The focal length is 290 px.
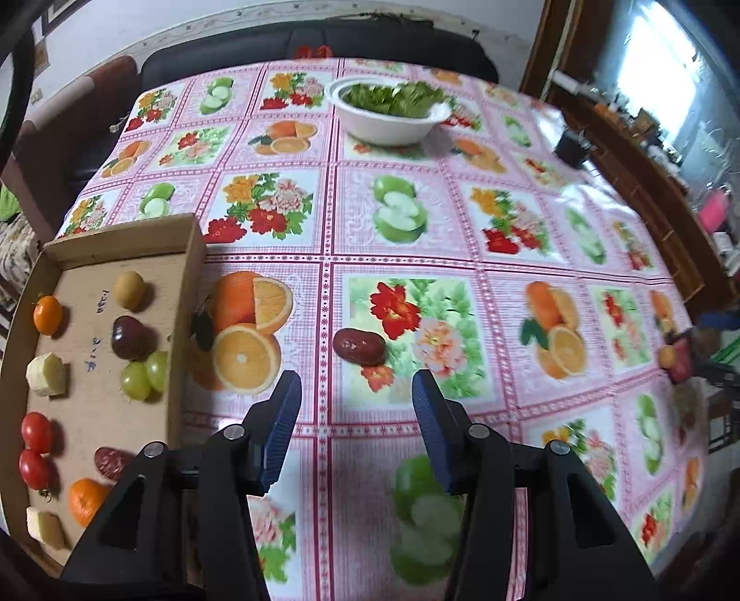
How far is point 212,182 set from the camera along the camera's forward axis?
9.68 inches

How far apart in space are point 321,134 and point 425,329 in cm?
26.5

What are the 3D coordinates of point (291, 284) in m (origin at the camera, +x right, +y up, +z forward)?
(-0.045, 0.014, 0.196)

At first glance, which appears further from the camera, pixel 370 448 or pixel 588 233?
pixel 588 233

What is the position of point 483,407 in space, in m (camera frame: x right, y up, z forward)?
(0.081, -0.066, 0.160)

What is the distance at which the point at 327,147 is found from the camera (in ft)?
0.933

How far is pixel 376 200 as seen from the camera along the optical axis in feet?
0.800

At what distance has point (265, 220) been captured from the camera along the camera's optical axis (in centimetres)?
22.4

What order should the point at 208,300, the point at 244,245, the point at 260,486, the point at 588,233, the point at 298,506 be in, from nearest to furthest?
the point at 260,486 → the point at 298,506 → the point at 208,300 → the point at 244,245 → the point at 588,233

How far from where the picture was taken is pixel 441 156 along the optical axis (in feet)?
0.966

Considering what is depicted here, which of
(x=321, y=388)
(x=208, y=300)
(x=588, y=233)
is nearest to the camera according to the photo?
(x=321, y=388)

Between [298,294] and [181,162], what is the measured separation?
0.242 meters

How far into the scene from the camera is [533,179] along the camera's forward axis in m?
0.300

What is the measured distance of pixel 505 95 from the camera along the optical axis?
15.45 inches

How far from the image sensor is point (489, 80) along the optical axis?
1014 millimetres

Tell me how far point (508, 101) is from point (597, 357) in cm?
49.4

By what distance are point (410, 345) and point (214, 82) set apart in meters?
0.473

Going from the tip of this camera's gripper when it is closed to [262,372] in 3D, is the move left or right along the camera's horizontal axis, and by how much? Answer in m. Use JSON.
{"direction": "left", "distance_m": 0.056}

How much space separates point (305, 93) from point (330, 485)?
0.451 metres

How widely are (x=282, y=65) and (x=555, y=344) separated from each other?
0.516 metres

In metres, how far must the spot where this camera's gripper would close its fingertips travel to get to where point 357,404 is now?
0.037

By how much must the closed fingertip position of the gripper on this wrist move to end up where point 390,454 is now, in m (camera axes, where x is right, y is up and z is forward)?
(0.019, -0.051, 0.014)

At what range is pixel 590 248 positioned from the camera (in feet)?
0.813

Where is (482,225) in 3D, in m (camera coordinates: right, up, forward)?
(0.118, 0.073, 0.242)

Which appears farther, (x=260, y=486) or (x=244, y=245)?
(x=244, y=245)

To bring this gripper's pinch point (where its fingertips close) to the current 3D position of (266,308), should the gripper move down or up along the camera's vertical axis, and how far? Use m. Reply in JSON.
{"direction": "up", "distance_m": 0.032}

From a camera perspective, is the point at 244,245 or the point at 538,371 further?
the point at 244,245
